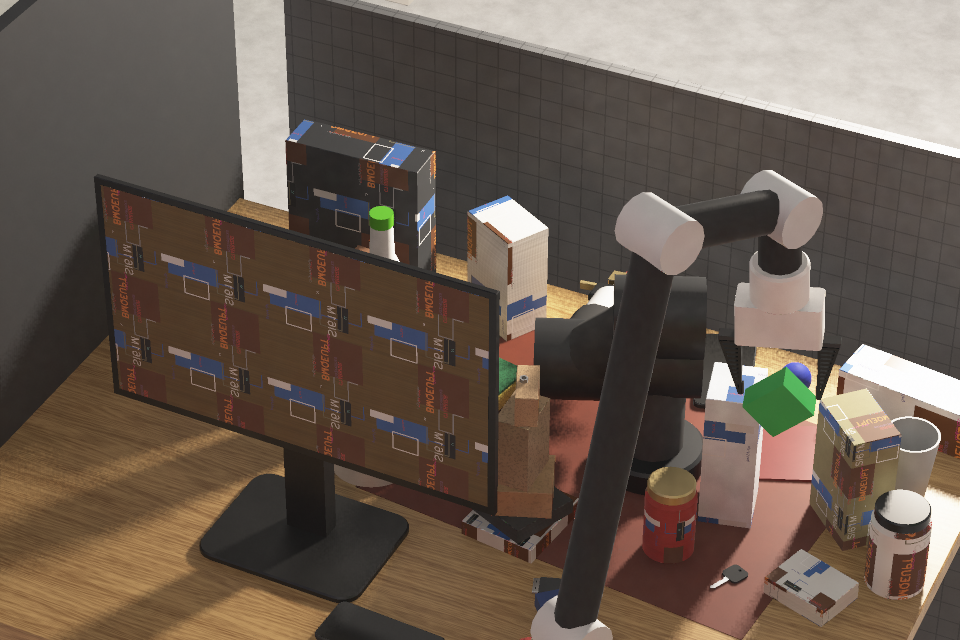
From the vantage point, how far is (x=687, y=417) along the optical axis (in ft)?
11.874

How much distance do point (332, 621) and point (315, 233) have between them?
622 millimetres

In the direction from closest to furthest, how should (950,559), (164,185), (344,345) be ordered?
(344,345) → (950,559) → (164,185)

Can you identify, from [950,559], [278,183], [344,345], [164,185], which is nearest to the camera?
[344,345]

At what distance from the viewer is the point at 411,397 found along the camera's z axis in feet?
10.506

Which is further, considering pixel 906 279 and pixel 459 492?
pixel 906 279

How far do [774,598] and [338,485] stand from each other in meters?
0.569

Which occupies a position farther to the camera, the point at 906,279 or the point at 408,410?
the point at 906,279

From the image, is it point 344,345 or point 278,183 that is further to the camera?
point 278,183

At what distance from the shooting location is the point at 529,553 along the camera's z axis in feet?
11.099

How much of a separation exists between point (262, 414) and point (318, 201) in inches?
17.12

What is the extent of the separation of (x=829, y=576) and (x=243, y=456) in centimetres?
76.1

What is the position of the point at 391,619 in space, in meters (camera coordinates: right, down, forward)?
(-0.104, 0.354, 3.302)

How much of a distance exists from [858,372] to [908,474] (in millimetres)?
192

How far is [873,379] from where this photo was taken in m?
3.575

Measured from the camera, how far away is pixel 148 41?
3.642 metres

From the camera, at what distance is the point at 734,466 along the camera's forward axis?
3392 millimetres

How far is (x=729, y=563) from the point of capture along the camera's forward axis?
3.394 metres

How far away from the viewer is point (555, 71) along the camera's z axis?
388.3cm

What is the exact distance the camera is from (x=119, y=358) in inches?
133.43

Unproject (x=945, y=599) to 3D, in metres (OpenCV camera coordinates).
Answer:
(0.683, 0.410, 4.107)

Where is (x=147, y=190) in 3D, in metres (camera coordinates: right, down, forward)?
(-0.382, -0.149, 3.214)

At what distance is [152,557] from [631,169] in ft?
3.099
